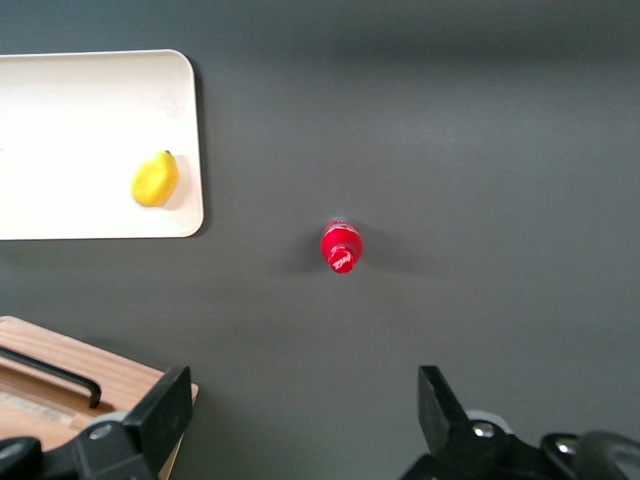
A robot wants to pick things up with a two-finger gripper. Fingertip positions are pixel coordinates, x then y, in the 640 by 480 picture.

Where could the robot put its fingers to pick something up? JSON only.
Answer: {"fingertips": [[134, 170], [184, 189]]}

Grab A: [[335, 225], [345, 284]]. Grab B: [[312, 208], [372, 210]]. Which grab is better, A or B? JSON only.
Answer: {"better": "A", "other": "misses"}

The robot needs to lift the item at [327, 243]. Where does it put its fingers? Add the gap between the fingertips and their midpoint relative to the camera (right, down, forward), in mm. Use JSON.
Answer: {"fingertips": [[312, 249], [371, 250]], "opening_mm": 65, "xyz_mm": [19, 10, 423]}

